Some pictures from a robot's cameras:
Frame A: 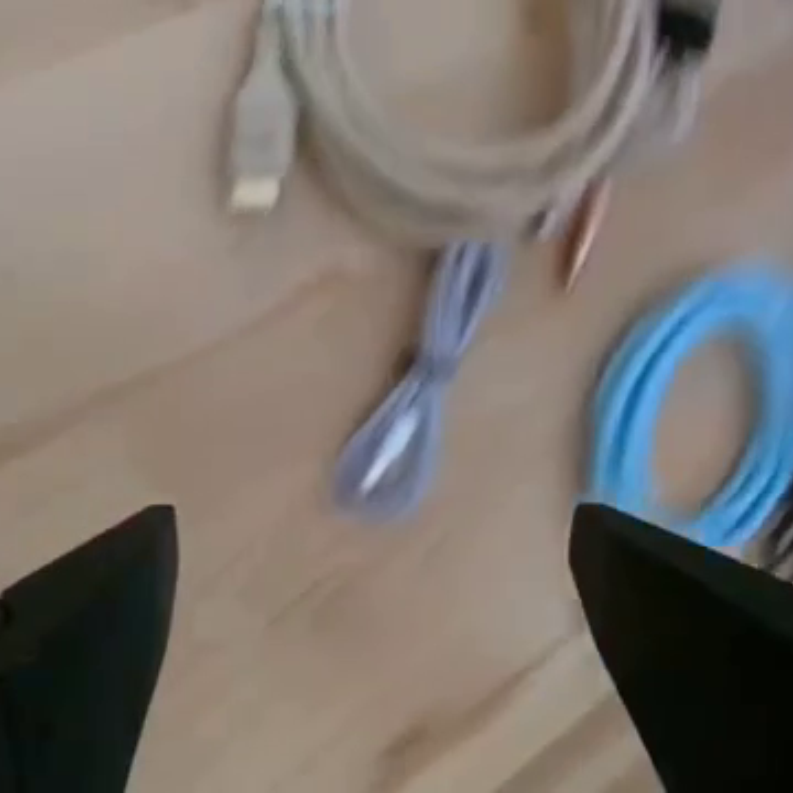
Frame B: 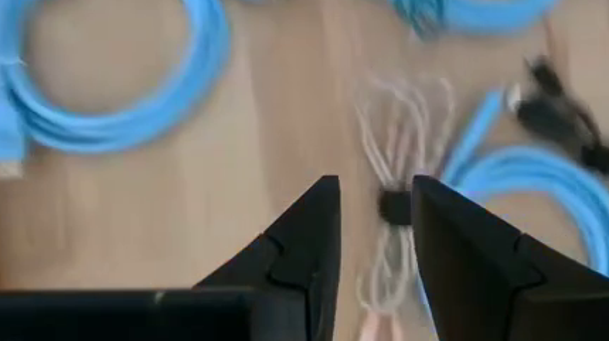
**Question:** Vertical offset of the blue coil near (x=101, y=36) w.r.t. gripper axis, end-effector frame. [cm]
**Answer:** 0.6 cm up

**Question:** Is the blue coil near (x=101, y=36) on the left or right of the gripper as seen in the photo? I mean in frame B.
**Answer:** left

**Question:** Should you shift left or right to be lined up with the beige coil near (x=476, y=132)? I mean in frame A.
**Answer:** right

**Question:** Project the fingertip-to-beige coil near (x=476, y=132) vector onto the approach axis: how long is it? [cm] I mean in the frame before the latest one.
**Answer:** 16.9 cm

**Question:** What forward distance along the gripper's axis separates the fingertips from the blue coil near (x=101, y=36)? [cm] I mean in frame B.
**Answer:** 16.7 cm

